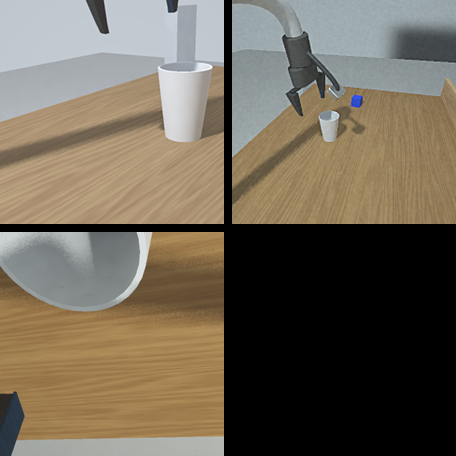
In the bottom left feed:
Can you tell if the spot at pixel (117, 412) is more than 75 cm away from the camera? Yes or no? No
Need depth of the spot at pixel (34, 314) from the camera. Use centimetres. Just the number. 35.5
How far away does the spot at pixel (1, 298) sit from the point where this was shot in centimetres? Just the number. 35.3
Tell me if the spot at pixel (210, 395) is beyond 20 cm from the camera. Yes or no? Yes
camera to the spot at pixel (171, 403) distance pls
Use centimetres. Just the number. 39.0
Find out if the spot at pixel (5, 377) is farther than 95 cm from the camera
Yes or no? No
